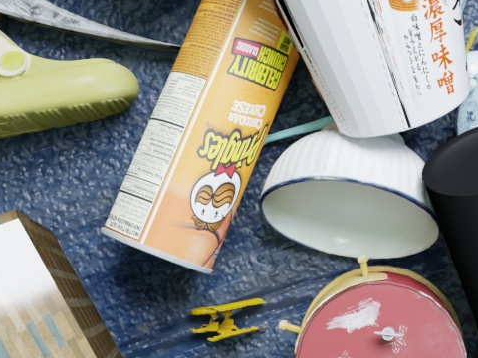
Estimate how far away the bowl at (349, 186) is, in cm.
60.0
